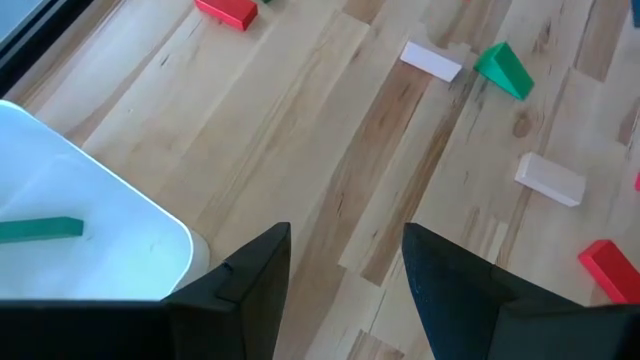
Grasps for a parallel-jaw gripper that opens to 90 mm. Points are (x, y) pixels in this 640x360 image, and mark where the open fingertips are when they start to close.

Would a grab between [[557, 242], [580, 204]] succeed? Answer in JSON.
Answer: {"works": false, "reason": "slips"}

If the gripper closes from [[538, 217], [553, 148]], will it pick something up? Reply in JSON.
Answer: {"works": true}

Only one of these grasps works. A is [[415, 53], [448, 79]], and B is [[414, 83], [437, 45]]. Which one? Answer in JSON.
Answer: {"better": "B", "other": "too_narrow"}

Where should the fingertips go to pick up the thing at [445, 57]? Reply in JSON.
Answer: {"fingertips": [[394, 46], [462, 82]]}

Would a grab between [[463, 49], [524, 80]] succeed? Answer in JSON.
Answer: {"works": false, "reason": "slips"}

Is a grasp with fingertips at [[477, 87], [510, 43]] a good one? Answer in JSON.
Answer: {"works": true}

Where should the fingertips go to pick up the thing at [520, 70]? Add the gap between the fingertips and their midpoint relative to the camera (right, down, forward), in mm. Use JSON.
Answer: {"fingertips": [[489, 92], [518, 52]], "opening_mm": 68, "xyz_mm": [201, -122, 354]}

